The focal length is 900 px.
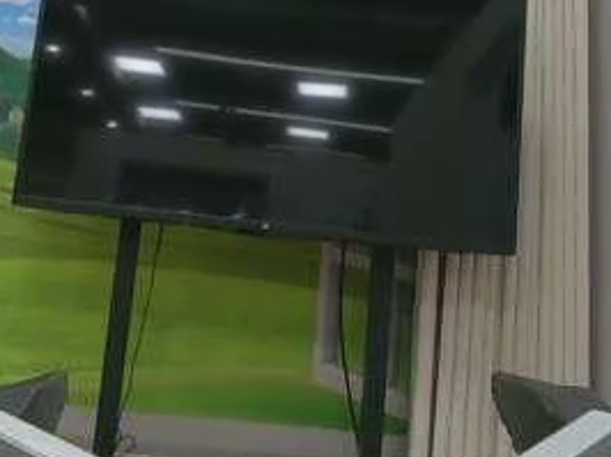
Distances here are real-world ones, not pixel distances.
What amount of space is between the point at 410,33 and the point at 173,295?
0.726 metres

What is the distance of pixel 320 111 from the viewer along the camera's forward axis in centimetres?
173.4

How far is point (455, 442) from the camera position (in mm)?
1802

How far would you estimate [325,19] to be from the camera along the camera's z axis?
5.757 ft

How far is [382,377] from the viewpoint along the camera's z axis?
179.8cm

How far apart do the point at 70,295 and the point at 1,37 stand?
588mm

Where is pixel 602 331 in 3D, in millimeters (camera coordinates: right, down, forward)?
(602, 209, 1892)

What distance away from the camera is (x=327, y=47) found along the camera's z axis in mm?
1750

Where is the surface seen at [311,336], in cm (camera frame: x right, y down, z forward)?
(0.9, 22.9, 193.6)

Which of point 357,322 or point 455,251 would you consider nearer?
point 455,251

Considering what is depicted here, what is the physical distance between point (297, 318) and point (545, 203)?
1.866ft

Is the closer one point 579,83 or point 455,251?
point 455,251

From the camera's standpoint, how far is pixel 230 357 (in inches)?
74.95

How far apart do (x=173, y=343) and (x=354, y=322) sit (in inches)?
15.31

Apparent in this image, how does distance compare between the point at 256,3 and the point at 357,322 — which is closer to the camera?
the point at 256,3

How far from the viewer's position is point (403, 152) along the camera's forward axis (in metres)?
1.742

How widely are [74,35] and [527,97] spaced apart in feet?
3.105

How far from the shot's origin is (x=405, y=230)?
5.658 ft

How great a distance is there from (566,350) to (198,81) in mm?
909

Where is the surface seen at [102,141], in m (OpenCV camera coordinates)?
(-0.387, -0.166, 1.679)

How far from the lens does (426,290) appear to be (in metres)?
1.854
